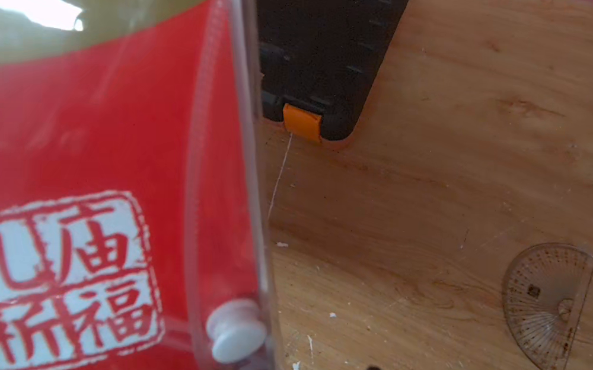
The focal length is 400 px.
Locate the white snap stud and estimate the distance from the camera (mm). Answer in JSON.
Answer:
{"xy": [237, 330], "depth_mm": 88}

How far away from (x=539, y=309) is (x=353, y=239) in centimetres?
15.1

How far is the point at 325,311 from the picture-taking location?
328 mm

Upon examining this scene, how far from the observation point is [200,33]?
71mm

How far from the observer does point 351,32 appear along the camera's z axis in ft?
1.187

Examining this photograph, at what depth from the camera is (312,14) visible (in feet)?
1.219

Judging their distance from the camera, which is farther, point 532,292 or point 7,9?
point 532,292

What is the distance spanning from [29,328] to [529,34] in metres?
0.480

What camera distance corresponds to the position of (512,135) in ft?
1.220

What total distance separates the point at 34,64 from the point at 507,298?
1.131ft

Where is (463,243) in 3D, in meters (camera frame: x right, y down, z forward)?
(0.140, 0.045, 0.339)

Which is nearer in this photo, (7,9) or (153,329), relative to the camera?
(7,9)

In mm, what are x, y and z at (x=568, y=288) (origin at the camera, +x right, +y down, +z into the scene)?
(214, 75, 318)

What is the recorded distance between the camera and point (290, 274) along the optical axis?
340 mm

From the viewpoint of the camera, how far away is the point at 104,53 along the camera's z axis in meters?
0.068

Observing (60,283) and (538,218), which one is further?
(538,218)

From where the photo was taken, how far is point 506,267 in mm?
329

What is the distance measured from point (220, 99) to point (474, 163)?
0.338m

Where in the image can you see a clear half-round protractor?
(544, 303)
